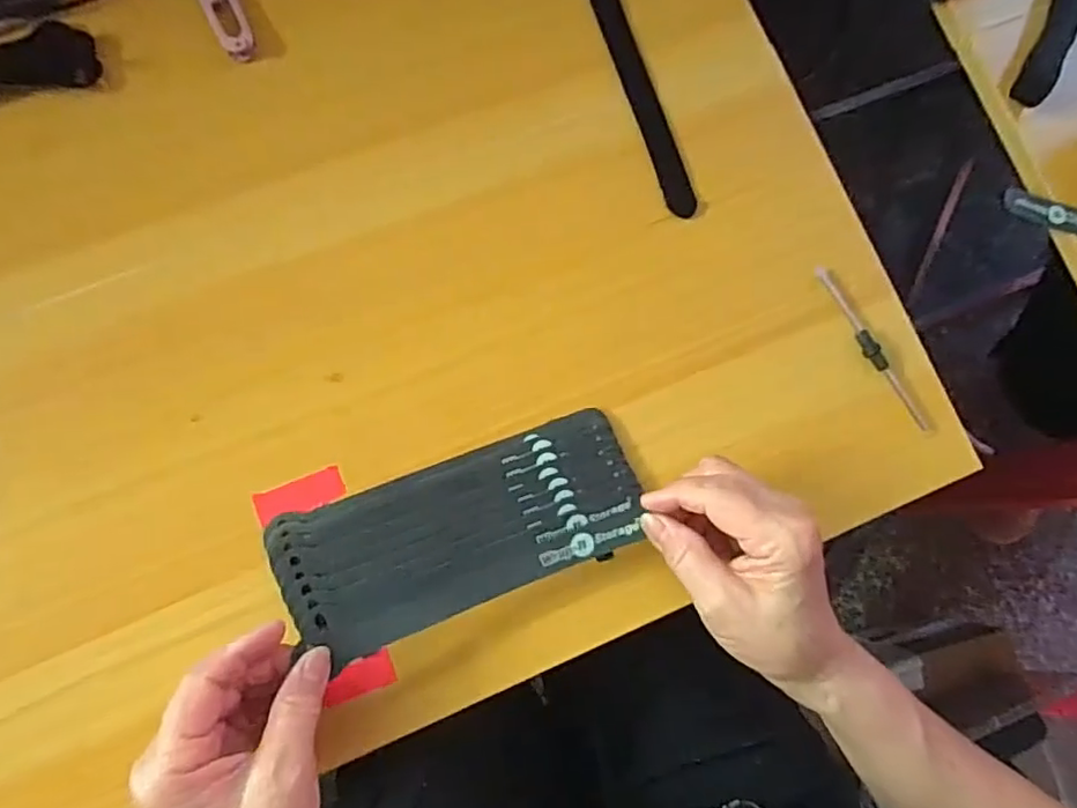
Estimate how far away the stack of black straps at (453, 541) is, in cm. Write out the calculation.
Edges: (284, 604), (638, 481)
True span: about 20.6 cm
Span in pixels = sqrt((638 - 284)^2 + (604 - 481)^2) = 375 px
Focal length: about 690 px
Distance from the camera = focal length * true span / span in pixels = 690 * 20.6 / 375 = 37.9 cm
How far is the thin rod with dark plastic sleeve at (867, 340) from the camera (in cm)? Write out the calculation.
Edges: (817, 268), (926, 431)
True span: about 11.7 cm
Span in pixels = sqrt((926 - 817)^2 + (431 - 268)^2) = 196 px
Distance from the camera = focal length * true span / span in pixels = 690 * 11.7 / 196 = 41.2 cm
